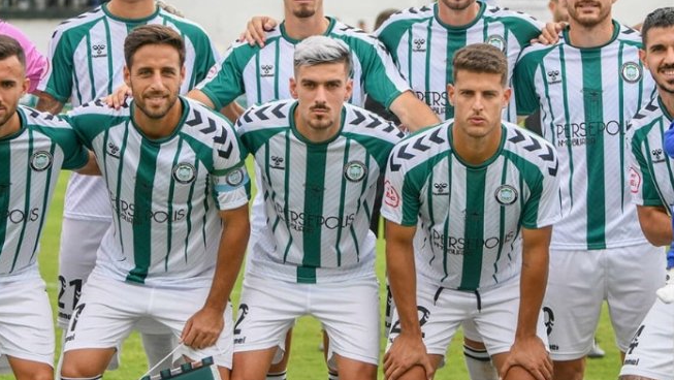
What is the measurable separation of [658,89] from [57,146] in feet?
7.89

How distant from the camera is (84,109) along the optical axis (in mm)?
6071

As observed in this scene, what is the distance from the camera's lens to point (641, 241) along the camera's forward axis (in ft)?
21.5

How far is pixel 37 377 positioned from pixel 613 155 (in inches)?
100

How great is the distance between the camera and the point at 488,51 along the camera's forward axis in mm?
5648

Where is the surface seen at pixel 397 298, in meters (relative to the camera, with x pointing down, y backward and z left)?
(0.41, -5.90, -0.23)

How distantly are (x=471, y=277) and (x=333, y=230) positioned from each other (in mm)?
572

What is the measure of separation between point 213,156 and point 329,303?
73 centimetres

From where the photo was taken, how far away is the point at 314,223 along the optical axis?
6.07 metres

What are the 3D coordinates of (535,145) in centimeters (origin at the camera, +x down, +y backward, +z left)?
(-17, -590, -76)

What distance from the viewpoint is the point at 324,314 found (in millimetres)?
6072

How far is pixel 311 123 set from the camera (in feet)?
19.0

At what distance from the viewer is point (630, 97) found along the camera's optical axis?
6.56 meters

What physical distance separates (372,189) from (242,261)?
1.91 feet

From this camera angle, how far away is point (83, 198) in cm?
652

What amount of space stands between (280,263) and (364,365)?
1.73 ft

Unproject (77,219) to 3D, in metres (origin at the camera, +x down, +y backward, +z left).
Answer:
(0.12, -6.52, 1.08)

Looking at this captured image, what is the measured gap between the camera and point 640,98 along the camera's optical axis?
21.6 feet
